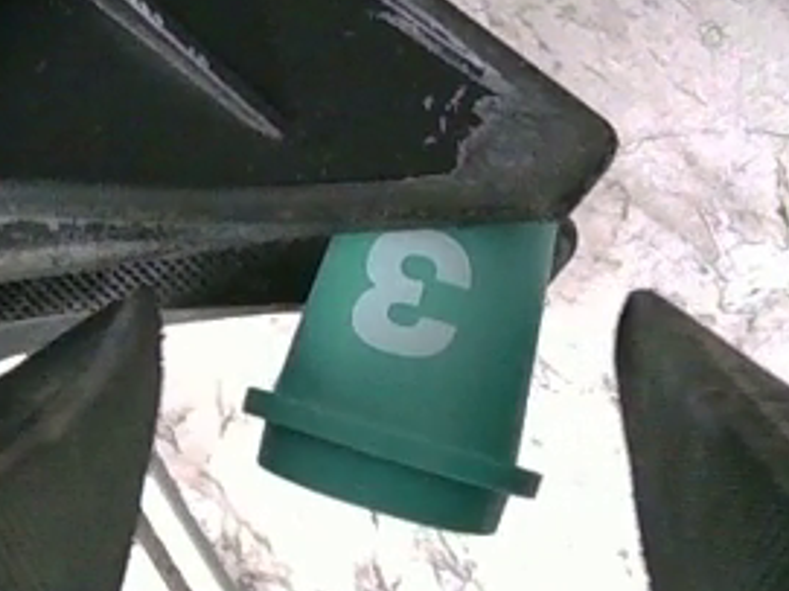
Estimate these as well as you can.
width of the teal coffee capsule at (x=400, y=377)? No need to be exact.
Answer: The width of the teal coffee capsule at (x=400, y=377) is 3 centimetres.
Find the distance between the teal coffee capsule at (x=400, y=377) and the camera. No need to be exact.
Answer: The depth of the teal coffee capsule at (x=400, y=377) is 13 centimetres.
